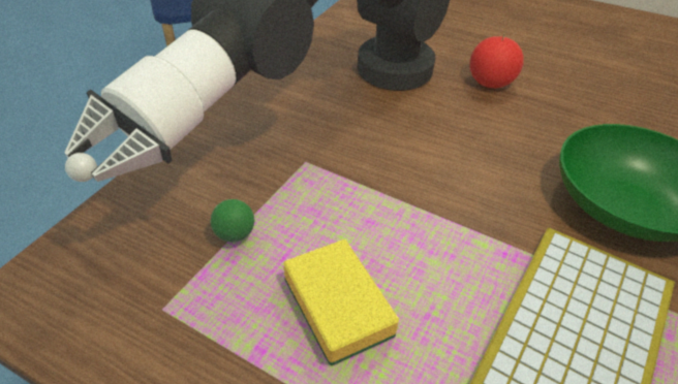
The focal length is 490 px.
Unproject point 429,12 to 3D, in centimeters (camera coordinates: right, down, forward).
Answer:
(12.6, -25.1, 70.3)

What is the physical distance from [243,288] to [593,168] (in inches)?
18.15

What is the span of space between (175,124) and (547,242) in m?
0.404

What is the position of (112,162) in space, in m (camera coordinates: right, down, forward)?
(-0.207, -0.027, 0.449)

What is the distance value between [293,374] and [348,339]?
60mm

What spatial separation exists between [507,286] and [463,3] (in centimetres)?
68.9

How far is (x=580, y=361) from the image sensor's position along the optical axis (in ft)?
1.425

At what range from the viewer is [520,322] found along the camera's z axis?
18.20 inches

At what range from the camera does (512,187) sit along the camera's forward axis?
0.619 m

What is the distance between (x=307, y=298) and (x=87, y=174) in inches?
8.91

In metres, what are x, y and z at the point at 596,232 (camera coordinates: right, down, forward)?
(0.294, 0.047, 0.569)

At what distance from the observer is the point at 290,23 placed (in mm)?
533

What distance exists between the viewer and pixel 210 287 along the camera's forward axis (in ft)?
1.632

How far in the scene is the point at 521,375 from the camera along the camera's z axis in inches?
16.67

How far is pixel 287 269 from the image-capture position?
481 mm

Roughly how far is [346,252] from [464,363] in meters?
0.151

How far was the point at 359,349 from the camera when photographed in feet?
1.454

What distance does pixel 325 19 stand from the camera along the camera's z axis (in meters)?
0.939
